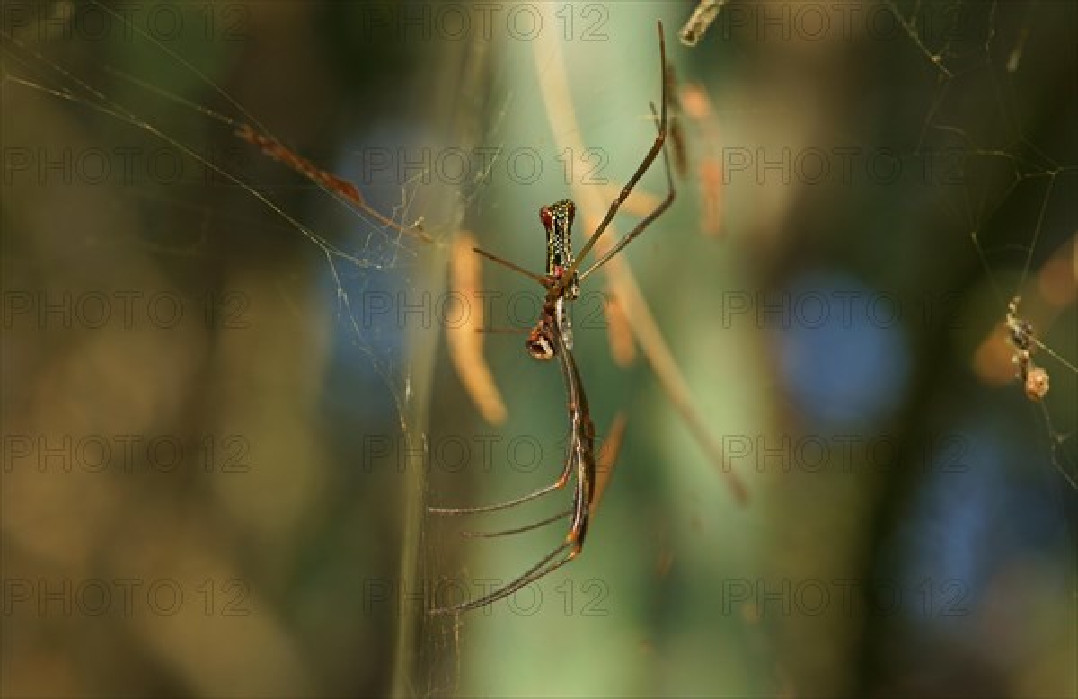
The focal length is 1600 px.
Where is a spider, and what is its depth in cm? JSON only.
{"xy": [559, 345], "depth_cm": 26.6}
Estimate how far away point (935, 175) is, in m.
0.364
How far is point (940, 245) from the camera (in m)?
0.367
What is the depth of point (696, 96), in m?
0.358
